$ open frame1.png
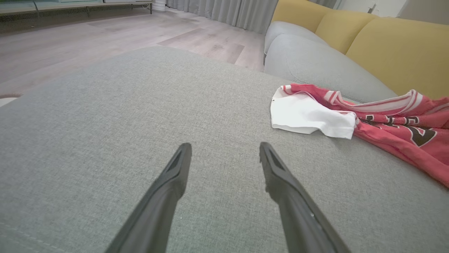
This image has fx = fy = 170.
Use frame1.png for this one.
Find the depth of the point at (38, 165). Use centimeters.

Approx. 15.0 cm.

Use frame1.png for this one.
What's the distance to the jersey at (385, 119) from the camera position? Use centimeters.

Approx. 26.8 cm.

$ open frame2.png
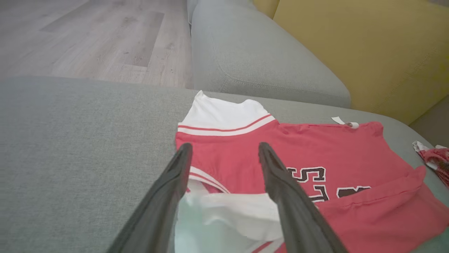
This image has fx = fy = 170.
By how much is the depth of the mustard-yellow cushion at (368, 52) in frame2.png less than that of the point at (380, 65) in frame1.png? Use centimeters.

33.2 cm.

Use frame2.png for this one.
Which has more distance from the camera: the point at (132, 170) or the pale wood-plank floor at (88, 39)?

The pale wood-plank floor at (88, 39).

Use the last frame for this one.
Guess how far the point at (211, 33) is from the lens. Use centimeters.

Approx. 70.7 cm.

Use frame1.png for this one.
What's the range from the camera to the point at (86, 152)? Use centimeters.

Approx. 16.7 cm.

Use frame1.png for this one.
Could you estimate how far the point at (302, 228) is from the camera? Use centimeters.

Approx. 5.8 cm.

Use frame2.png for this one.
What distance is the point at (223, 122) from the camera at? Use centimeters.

Approx. 27.2 cm.

